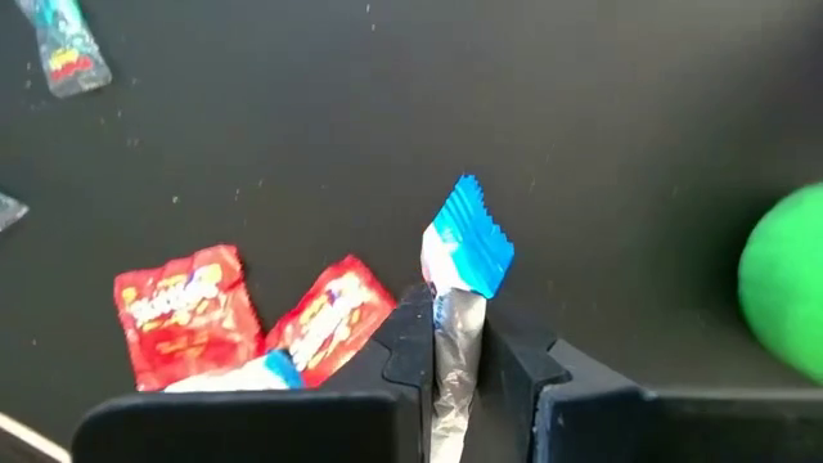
<question>How close are the fingertips to the blue-and-white candy at (466, 252), distance-wise in meters? Digits only.</question>
<answer>0.029</answer>
